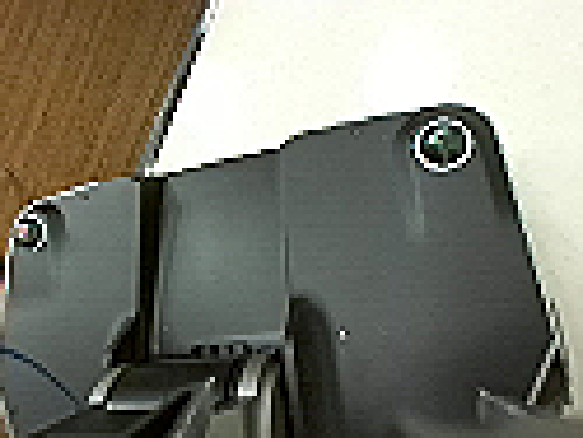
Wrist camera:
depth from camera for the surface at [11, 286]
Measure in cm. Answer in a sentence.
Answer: From the lens, the surface at [11, 286] is about 55.2 centimeters away.
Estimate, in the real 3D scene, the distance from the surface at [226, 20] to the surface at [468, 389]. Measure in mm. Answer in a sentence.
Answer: Going straight from the surface at [226, 20] to the surface at [468, 389] covers 776 millimeters.
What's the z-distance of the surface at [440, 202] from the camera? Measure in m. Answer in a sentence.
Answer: The distance between the lens and the surface at [440, 202] is 0.410 meters.
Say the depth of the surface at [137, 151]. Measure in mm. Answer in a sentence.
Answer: The distance from the camera to the surface at [137, 151] is 866 millimeters.
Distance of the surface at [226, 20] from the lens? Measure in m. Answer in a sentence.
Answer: The distance between the lens and the surface at [226, 20] is 0.841 meters.
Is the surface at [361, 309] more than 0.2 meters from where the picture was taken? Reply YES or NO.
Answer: YES
